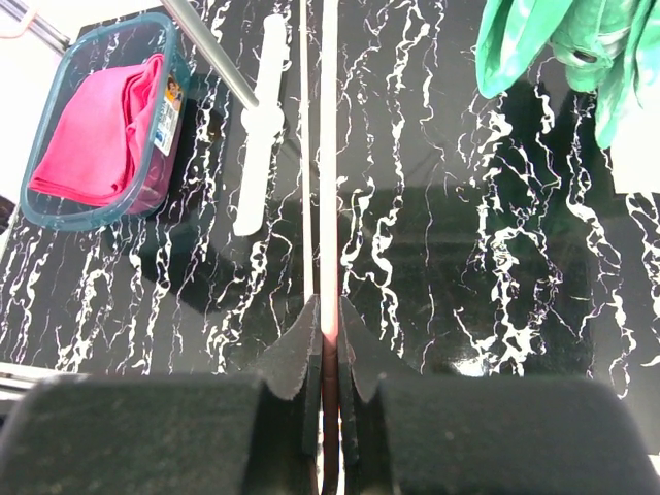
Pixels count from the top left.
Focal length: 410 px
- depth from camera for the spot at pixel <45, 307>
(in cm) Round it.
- It's 66 cm away.
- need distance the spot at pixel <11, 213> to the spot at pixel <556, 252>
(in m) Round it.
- Around 0.92 m, point to point.
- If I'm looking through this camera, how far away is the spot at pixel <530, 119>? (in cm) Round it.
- I'd estimate 48 cm.
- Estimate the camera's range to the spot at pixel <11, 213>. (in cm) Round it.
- 76 cm or so.
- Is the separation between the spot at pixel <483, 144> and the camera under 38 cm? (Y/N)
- N
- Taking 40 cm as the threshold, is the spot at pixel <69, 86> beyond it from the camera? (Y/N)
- Y
